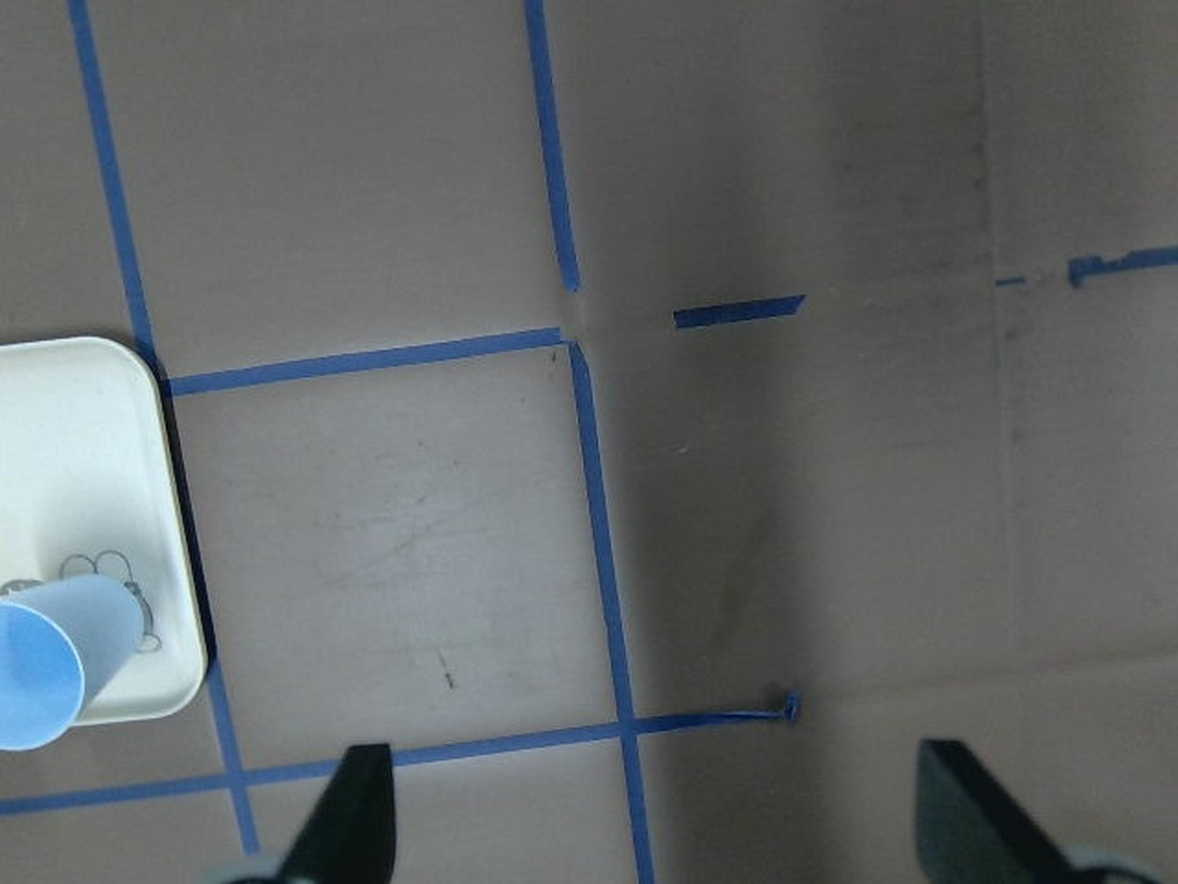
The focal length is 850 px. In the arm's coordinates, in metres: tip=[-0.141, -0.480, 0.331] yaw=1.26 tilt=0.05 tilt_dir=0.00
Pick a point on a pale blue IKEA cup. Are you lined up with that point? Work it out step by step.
Pale blue IKEA cup: at (70, 630)
Spot straight below the gripper: (606, 456)
Error right in the image ≈ -0.268 m
Error up in the image ≈ -0.070 m
Image right, in the arm's axes = (cos(yaw), sin(yaw)) = (cos(1.26), sin(1.26)) = (0.306, 0.952)
Image up, in the arm's axes = (-sin(yaw), cos(yaw)) = (-0.952, 0.306)
Move = error right × image right + error up × image up = -0.268 × (0.306, 0.952) + (-0.070) × (-0.952, 0.306) = (-0.015, -0.277) m
New position = tip + move = (-0.141, -0.480) + (-0.015, -0.277) = (-0.156, -0.757) m
Length of the move = √((-0.015)² + (-0.277)²) = 0.277 m
Lined up (within 0.02 m)? 0.277 ≥ 0.02, so no
